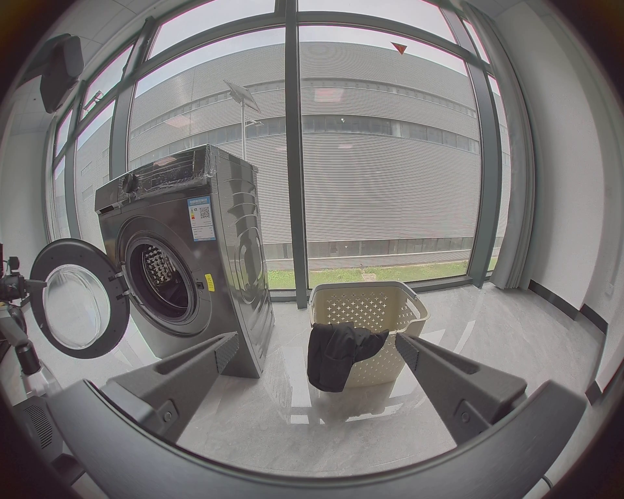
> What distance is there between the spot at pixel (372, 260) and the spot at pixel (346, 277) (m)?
Approximately 0.210 m.
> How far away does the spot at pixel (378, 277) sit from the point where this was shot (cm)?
Approximately 114.9 cm.
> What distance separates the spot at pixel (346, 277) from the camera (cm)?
Approximately 114.0 cm.
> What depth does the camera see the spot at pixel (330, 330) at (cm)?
Approximately 41.9 cm.
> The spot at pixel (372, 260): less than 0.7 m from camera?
No.
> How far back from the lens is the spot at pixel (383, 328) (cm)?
Approximately 70.7 cm.
